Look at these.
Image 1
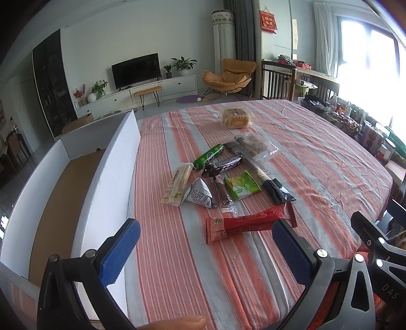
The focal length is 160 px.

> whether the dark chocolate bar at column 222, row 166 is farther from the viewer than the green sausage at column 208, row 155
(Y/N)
N.
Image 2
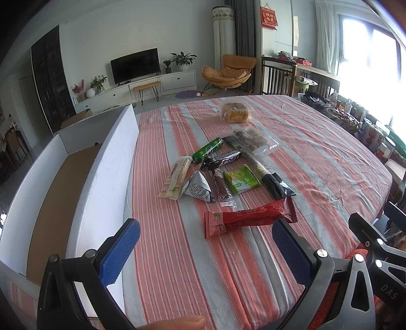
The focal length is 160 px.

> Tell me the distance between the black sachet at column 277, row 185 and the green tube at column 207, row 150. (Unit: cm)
15.9 centimetres.
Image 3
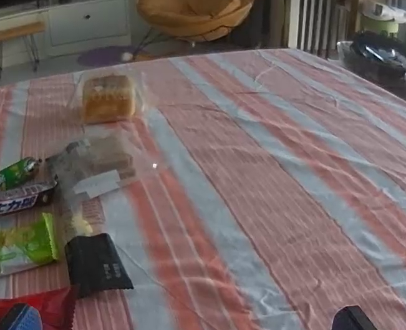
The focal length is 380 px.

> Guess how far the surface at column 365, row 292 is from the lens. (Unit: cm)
25.5 centimetres.
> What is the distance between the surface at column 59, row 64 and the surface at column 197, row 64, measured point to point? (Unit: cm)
209.1 centimetres.
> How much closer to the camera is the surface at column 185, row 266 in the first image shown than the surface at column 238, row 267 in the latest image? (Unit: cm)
9.4 centimetres.
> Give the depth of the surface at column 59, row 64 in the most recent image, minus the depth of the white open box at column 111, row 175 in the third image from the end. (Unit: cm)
227.5 centimetres.
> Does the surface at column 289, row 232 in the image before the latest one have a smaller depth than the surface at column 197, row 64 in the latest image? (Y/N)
Y.
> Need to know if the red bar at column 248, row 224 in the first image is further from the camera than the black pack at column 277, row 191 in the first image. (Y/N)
N.
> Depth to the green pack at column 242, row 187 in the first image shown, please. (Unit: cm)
27.6 centimetres.
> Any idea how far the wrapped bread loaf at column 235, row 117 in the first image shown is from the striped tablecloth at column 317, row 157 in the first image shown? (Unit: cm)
26.3 centimetres.
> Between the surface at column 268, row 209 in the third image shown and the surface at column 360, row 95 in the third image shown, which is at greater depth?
The surface at column 360, row 95 in the third image shown.
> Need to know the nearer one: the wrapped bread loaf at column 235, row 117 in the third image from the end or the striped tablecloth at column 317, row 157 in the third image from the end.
The striped tablecloth.
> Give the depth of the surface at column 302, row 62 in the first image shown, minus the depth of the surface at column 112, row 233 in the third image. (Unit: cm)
153.2 centimetres.
